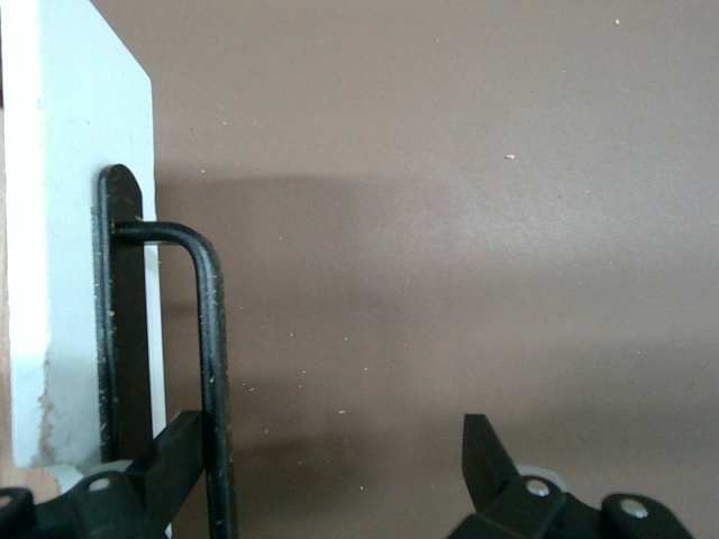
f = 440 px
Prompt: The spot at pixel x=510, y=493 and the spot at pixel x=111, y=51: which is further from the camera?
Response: The spot at pixel x=111, y=51.

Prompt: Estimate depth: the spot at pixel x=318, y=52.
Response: 311 millimeters.

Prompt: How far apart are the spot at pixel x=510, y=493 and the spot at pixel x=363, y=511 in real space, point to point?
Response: 220 millimeters.

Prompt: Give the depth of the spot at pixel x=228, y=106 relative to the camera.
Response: 306 millimeters.

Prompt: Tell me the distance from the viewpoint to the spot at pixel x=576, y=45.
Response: 321 millimeters.

